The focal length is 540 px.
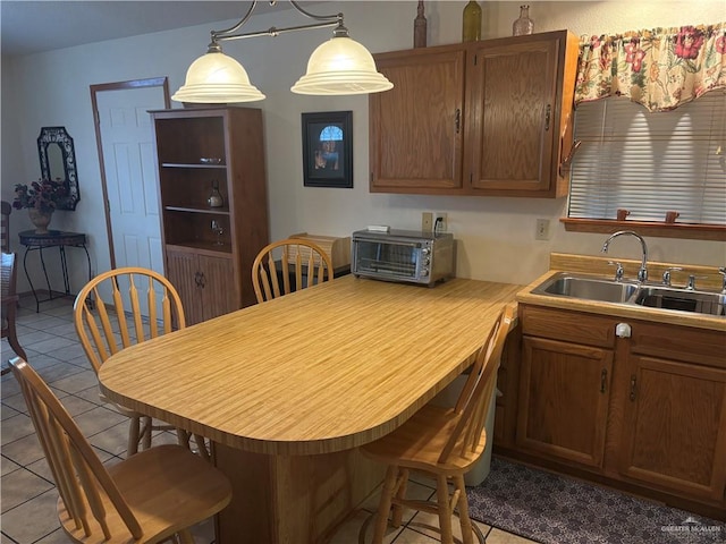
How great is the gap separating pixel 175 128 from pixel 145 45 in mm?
755

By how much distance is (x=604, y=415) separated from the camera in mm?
2297

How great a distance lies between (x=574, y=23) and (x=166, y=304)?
90.9 inches

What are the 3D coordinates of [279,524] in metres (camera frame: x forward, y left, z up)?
(1.77, 0.27, -0.82)

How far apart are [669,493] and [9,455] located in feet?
10.1

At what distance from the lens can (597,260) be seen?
2693mm

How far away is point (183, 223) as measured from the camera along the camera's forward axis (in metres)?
4.19

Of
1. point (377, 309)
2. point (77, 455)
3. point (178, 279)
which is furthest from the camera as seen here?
point (178, 279)

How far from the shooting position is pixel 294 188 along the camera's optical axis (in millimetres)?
3703

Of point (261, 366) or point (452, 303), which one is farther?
point (452, 303)

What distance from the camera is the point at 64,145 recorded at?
5.07 meters

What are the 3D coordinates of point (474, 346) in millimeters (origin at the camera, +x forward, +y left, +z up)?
(1961, -403, -268)

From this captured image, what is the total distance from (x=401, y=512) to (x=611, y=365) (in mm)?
1052

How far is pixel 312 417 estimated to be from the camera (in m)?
1.42

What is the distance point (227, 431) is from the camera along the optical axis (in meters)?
1.35

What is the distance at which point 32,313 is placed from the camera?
203 inches

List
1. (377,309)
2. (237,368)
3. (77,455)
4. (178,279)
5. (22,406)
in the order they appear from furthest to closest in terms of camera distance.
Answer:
(178,279), (22,406), (377,309), (237,368), (77,455)

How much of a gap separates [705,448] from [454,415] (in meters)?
1.08

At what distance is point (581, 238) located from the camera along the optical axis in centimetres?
275

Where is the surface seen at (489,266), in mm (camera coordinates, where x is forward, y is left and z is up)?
(3031, -706, 28)

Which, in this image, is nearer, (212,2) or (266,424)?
(266,424)

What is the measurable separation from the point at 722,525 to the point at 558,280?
1197 mm
